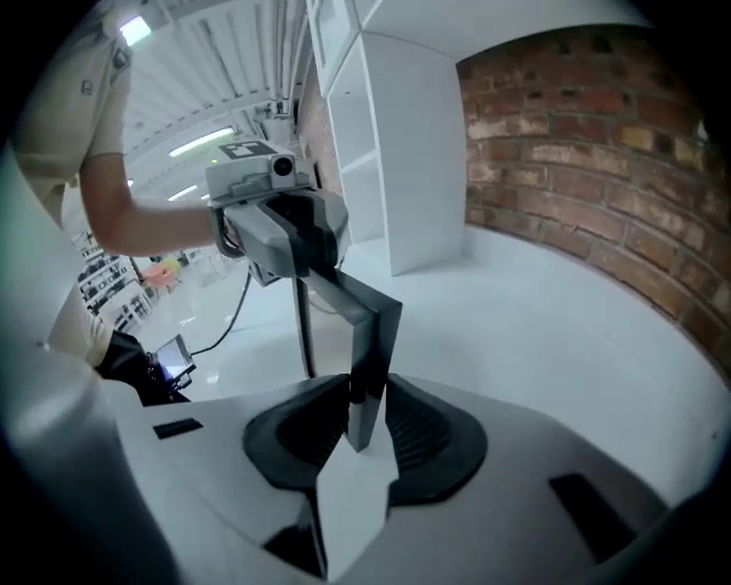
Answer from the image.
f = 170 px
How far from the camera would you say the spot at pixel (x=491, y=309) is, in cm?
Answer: 25.8 centimeters
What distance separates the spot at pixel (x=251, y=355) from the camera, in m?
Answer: 0.245 meters
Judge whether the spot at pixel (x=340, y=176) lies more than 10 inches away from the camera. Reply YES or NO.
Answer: YES
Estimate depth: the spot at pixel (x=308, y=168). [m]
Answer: 2.017 meters
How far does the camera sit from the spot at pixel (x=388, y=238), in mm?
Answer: 342 millimeters
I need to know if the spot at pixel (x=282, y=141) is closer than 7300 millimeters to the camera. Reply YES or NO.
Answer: YES
